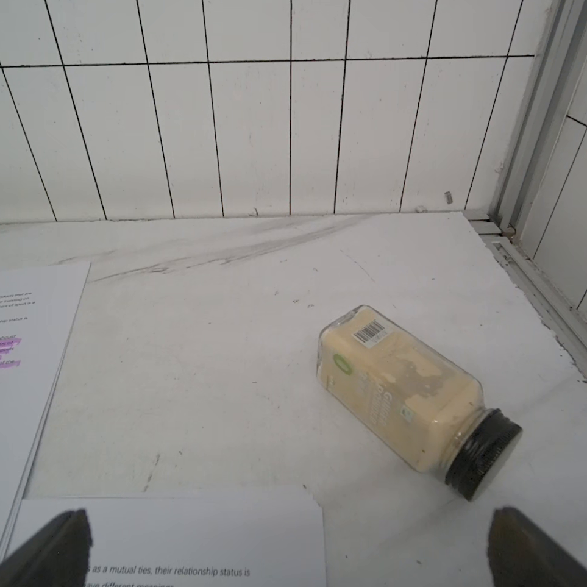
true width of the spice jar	0.053 m
